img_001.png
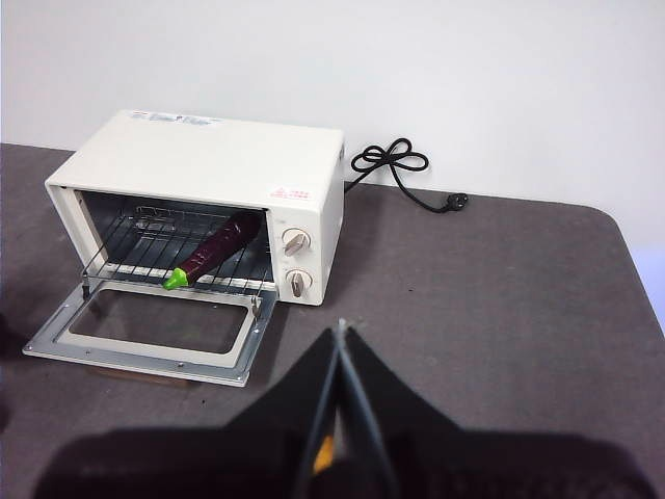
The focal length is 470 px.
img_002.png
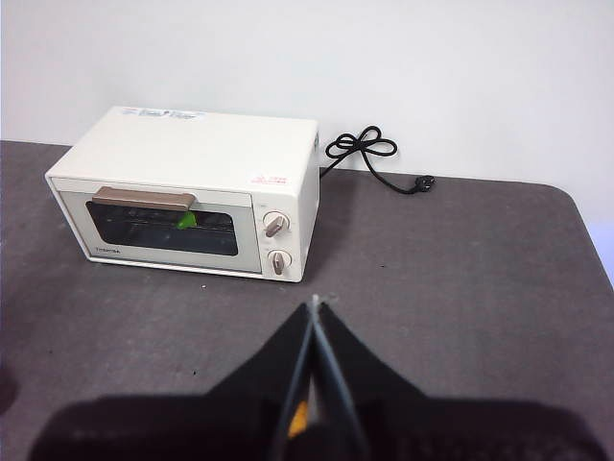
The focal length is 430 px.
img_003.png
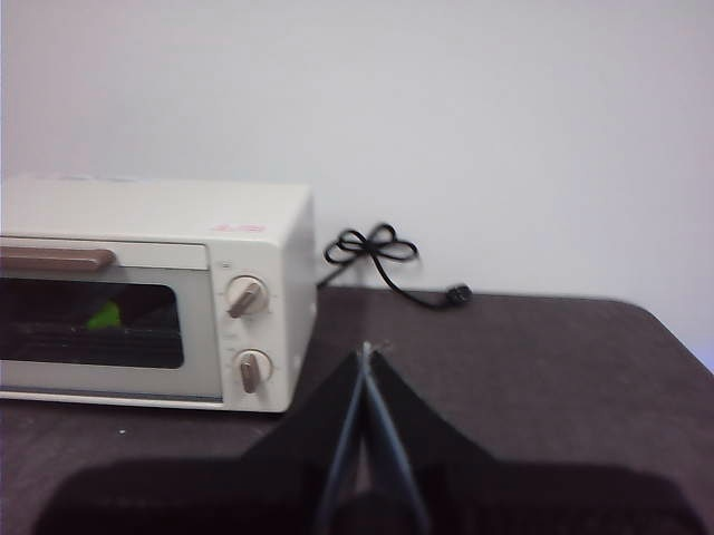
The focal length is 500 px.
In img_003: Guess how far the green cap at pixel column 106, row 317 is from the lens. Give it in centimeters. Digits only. 46.2
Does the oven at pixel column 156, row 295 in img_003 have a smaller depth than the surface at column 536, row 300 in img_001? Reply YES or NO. YES.
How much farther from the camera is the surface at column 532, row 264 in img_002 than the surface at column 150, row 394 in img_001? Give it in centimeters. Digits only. 15.6
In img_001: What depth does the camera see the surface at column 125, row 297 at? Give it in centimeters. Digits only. 71.5
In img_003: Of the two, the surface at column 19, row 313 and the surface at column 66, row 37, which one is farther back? surface at column 66, row 37
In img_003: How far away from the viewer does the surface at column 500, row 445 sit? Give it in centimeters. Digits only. 50.1
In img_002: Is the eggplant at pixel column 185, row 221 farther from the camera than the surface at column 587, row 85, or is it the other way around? surface at column 587, row 85
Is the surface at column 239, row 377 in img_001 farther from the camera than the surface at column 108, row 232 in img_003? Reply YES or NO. YES.
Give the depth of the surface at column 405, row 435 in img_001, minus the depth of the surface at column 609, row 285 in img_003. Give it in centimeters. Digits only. -76.6
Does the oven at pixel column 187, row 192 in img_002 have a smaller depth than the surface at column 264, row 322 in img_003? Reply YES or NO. NO.
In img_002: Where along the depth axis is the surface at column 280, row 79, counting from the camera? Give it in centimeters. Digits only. 85.5
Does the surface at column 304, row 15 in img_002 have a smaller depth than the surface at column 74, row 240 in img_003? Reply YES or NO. NO.
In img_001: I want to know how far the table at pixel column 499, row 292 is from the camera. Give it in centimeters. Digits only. 75.6
